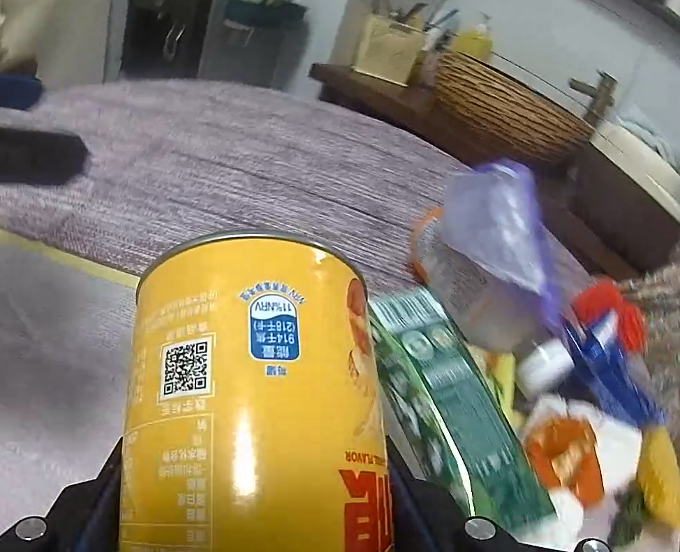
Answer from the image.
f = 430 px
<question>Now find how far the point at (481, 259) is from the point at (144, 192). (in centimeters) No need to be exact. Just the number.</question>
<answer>24</answer>
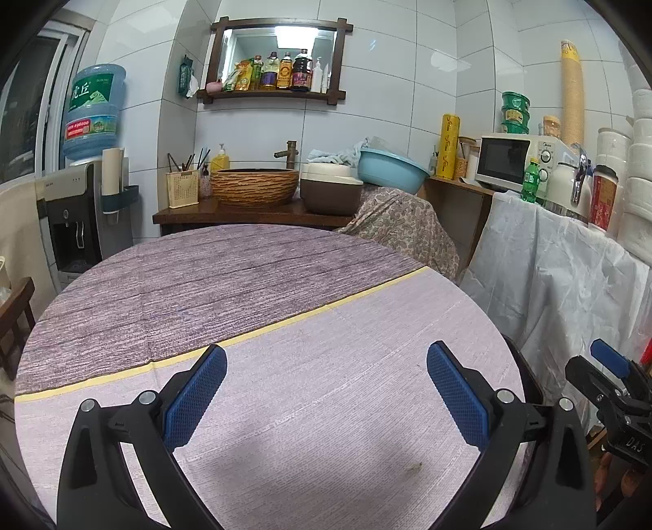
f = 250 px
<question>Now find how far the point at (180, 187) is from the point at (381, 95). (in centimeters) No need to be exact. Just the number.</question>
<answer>112</answer>
